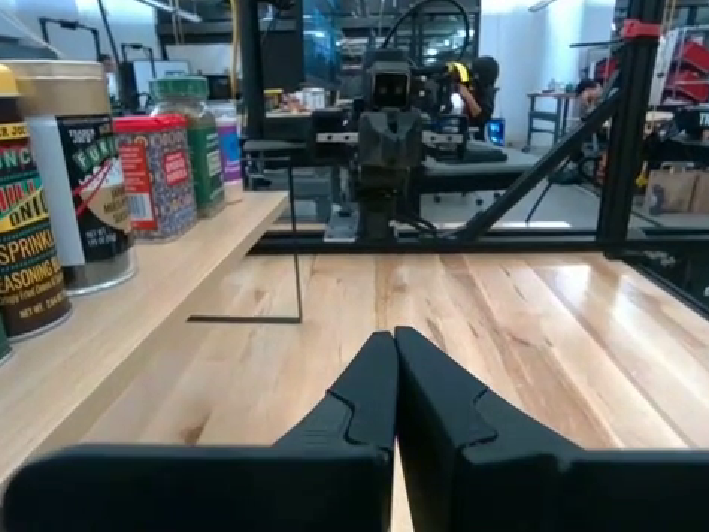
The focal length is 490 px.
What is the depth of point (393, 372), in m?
0.080
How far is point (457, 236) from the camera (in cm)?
81.0
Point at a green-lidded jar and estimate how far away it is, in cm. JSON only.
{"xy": [178, 91], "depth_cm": 37.6}
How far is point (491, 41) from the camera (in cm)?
484.1
